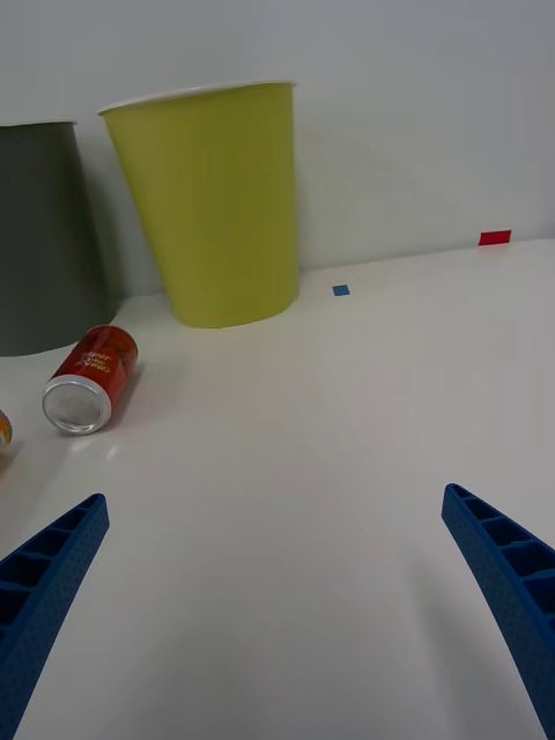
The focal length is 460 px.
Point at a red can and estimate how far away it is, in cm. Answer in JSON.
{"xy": [91, 378], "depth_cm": 33.8}
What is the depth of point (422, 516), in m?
0.242
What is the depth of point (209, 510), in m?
0.267
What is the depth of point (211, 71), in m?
0.528
